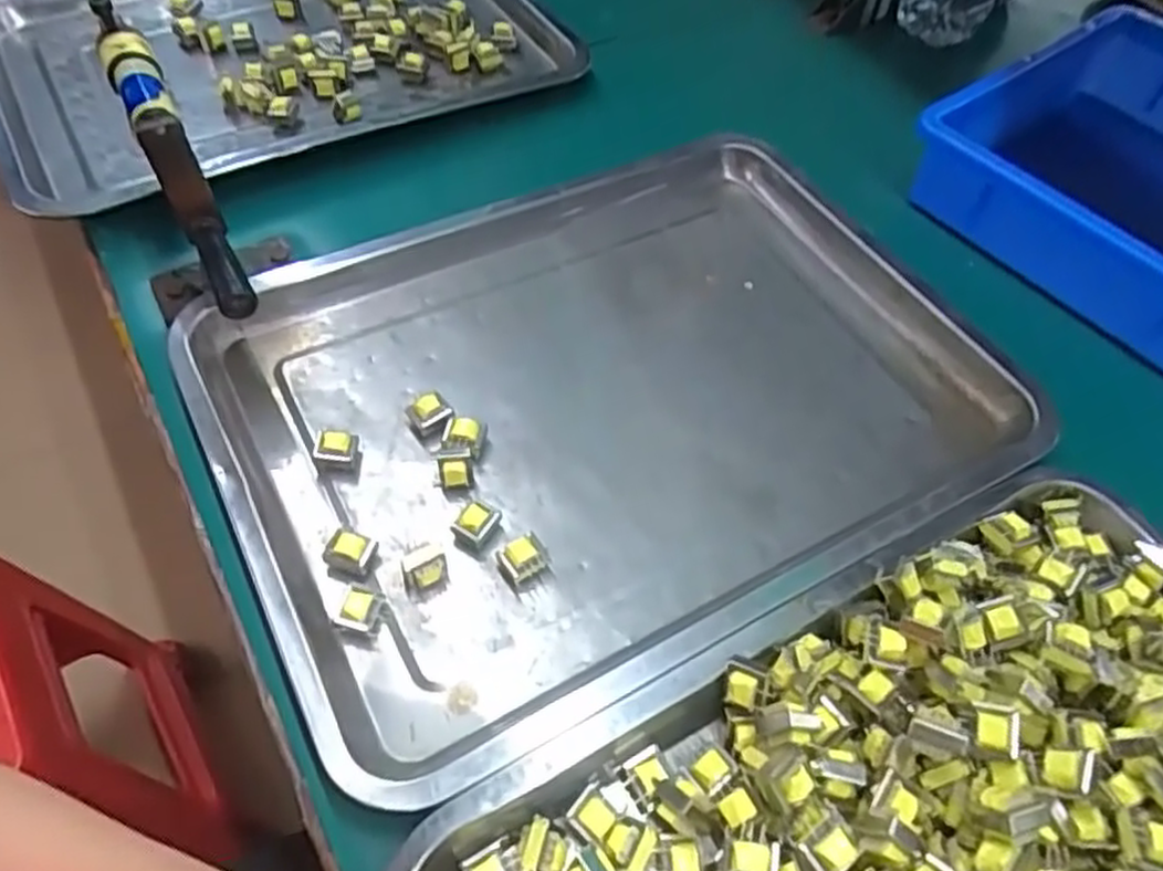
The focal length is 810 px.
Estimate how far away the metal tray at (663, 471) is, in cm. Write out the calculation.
Endpoints: (322, 766), (1014, 370)
Actual size ≈ 42.8 cm
Apparent size = √((1014 - 322)² + (766 - 370)²) = 797 px
Distance from the camera = focal length × actual size / apparent size = 810 × 42.8 / 797 = 43.5 cm
